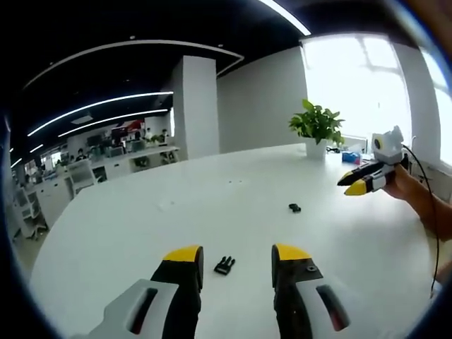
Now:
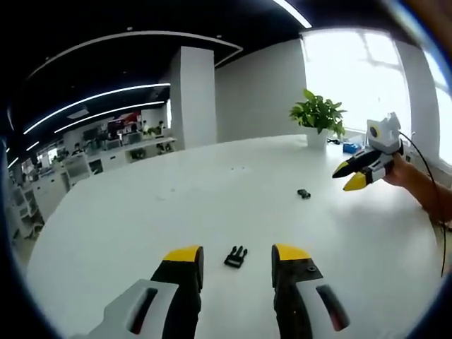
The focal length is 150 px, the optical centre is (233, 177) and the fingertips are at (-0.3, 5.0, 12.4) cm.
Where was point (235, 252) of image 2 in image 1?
[224, 261]
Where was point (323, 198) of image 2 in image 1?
[319, 209]
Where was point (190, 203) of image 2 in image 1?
[188, 214]
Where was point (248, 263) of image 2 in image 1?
[236, 270]
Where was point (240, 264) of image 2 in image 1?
[227, 272]
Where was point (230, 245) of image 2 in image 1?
[221, 255]
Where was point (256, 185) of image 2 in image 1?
[252, 197]
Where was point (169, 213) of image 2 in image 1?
[169, 223]
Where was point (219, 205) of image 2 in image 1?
[215, 216]
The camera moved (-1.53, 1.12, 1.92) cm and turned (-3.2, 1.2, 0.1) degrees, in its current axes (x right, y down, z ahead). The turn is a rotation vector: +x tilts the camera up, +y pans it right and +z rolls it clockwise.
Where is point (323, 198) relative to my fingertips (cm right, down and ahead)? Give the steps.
Same point in image 1: (319, 209)
Lens distortion: too large to triangulate
Estimated depth: about 27.4 cm
Right of the camera: about 19.0 cm
Down from the camera: about 4.3 cm
Offset = (right, down, depth) - fingertips = (19.0, 4.3, 27.4) - (-0.3, 5.0, 12.4) = (19.3, -0.7, 15.0) cm
Between the fingers? no
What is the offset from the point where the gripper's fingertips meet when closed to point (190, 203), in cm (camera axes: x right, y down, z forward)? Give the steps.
Same point in image 1: (188, 214)
Lens distortion: small
With the camera's turn undone = (188, 214) rotated by (3.2, -1.2, -0.1) degrees = (185, 206)
Parallax in x = 185 - 190 = -5 px, too small to triangulate
Estimated depth: about 29.2 cm
Right of the camera: about -8.6 cm
Down from the camera: about 5.2 cm
Offset = (right, down, depth) - fingertips = (-8.6, 5.2, 29.2) - (-0.3, 5.0, 12.4) = (-8.3, 0.2, 16.8) cm
Between the fingers? no
